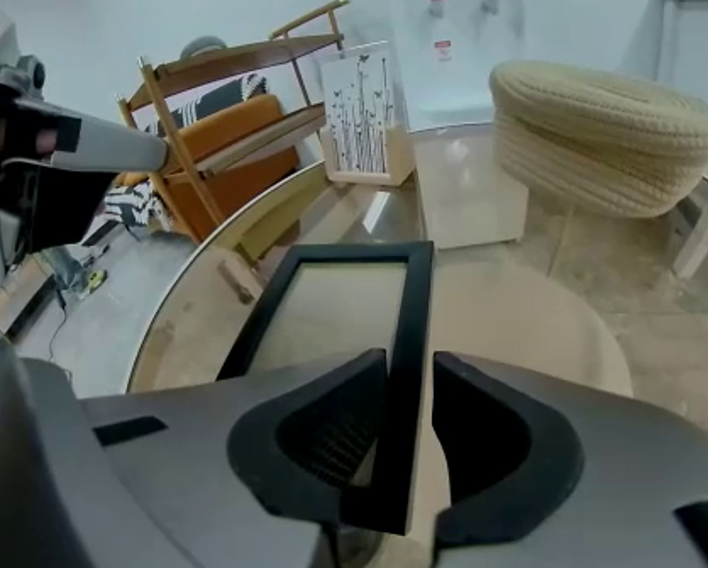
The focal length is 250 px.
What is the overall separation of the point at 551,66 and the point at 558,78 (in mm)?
60

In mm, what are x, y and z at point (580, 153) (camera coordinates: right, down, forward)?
(162, -89, 123)

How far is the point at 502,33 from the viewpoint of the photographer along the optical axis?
293 millimetres

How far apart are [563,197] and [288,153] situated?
4.280ft

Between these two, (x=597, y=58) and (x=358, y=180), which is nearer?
(x=358, y=180)

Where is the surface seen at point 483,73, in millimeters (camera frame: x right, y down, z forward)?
(256, -434, 372)

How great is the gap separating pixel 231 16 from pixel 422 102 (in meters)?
1.184

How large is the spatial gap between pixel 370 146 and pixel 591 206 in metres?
0.220

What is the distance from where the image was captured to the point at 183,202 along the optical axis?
723 millimetres

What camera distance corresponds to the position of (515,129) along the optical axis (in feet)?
0.543

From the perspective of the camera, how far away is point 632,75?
32.7cm

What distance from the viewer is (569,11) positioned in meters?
0.302

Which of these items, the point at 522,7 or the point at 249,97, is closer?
the point at 522,7

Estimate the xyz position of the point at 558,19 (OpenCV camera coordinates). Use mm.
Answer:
(576, -771, 343)

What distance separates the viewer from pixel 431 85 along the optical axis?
1.366 feet

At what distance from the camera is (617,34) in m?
0.268

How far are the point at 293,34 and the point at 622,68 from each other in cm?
125.0

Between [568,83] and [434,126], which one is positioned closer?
[568,83]

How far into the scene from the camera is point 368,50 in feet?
0.606

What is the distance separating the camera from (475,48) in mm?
340

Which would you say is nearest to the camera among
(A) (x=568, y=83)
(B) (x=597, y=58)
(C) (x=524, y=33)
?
(A) (x=568, y=83)

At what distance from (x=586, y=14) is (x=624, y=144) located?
866 millimetres

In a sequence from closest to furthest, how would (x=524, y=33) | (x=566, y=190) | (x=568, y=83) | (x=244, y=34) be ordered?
(x=568, y=83), (x=566, y=190), (x=524, y=33), (x=244, y=34)
